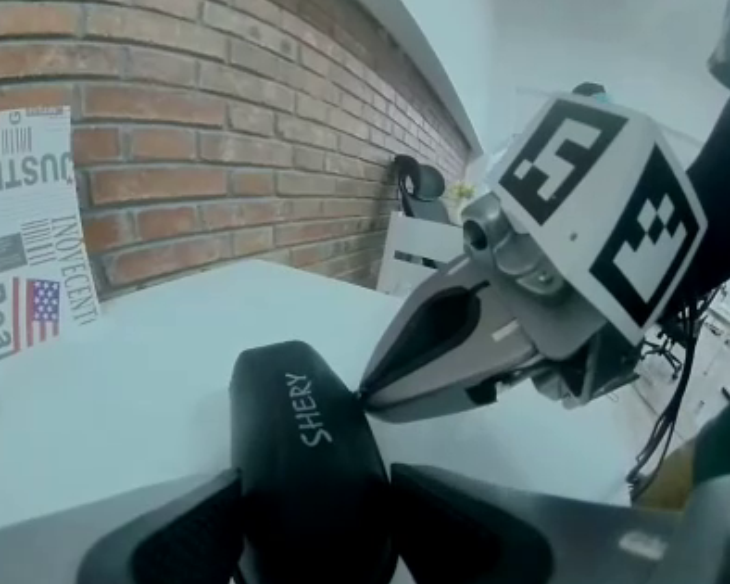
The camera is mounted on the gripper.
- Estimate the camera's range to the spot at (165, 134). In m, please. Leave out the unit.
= 0.332
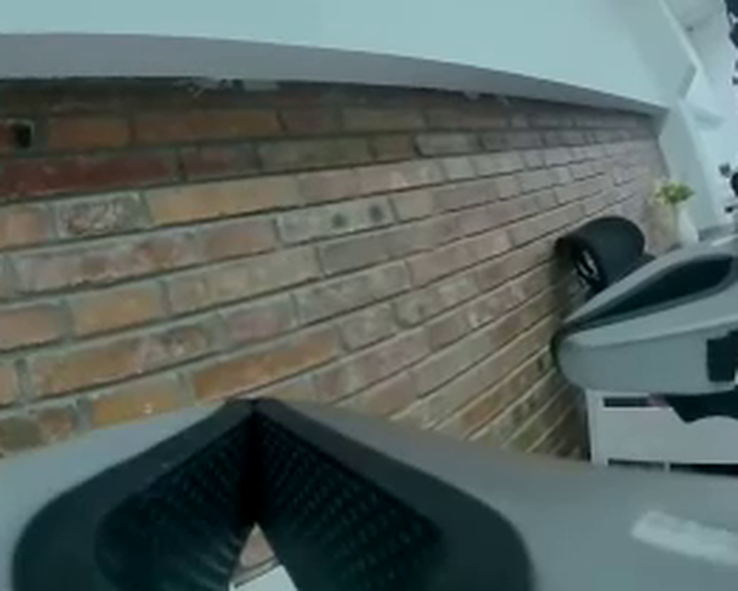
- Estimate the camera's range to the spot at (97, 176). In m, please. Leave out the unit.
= 0.431
